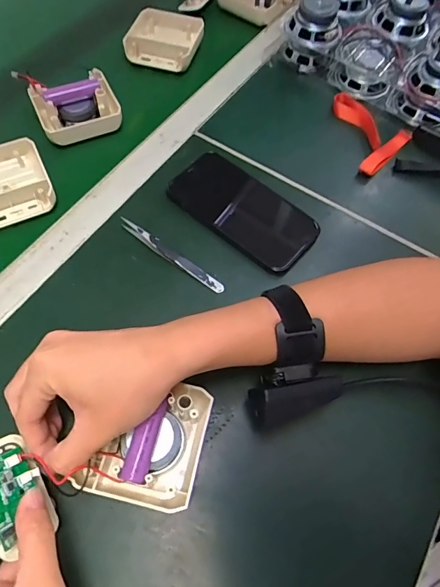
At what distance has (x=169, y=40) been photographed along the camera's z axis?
579 mm

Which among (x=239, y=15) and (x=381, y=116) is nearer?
(x=381, y=116)

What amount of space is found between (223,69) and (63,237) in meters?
0.324

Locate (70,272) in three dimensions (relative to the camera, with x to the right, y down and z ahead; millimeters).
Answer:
(-147, -21, 396)

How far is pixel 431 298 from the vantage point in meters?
0.323

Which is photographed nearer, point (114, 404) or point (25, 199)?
point (114, 404)

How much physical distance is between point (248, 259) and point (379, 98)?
11.63 inches

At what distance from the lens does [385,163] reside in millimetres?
472

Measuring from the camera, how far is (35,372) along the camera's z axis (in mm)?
265

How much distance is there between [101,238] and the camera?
410 mm

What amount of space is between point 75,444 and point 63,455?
12 mm

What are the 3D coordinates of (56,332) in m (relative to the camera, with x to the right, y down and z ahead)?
(-0.117, 0.028, 0.288)

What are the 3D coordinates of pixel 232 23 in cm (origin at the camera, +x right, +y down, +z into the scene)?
(2.0, -41.4, 61.7)

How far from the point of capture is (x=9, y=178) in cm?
44.9

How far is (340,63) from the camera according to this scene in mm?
530

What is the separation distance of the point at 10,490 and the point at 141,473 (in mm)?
87

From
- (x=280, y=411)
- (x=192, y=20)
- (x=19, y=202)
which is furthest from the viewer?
(x=192, y=20)

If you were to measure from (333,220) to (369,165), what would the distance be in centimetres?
8.1

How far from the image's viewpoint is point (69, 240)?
1.349 ft

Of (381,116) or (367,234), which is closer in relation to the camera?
(367,234)

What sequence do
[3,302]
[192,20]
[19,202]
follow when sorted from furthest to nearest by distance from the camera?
[192,20] > [19,202] > [3,302]

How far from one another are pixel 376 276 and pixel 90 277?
26.9cm

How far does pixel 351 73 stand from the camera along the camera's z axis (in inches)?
20.84
